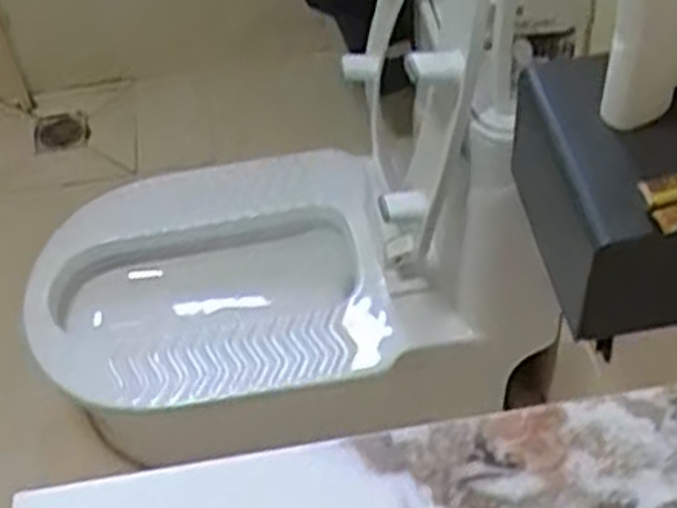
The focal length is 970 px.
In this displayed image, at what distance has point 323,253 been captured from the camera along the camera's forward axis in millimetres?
1467

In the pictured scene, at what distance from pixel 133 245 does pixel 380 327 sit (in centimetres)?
39.2

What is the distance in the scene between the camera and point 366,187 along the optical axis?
1367 millimetres

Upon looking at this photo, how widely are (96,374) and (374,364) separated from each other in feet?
1.26

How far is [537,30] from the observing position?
930 mm

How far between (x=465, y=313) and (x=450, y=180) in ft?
0.74

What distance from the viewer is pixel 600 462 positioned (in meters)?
0.48

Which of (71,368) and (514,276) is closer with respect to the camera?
(514,276)

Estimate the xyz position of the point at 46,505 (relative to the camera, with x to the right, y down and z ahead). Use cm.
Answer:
(-14.8, 12.7, 48.6)

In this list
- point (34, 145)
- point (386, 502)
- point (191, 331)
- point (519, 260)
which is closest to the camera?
point (386, 502)

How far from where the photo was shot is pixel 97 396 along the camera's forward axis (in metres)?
1.28

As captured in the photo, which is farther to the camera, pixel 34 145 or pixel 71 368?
pixel 34 145

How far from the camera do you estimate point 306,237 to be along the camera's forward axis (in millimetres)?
1450

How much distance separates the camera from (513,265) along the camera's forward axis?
3.864 ft

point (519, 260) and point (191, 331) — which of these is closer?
point (519, 260)

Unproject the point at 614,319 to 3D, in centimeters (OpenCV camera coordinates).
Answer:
(20.7, 4.9, 72.9)

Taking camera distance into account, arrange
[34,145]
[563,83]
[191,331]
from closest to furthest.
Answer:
[563,83], [191,331], [34,145]

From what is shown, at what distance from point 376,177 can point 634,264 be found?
675mm

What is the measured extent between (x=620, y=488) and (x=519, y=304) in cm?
76.3

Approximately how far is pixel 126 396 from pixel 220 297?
0.25m

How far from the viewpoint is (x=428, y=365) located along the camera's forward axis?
1.29 metres

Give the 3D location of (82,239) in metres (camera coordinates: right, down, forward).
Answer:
(-0.362, -0.021, 1.358)

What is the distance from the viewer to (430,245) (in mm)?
1121
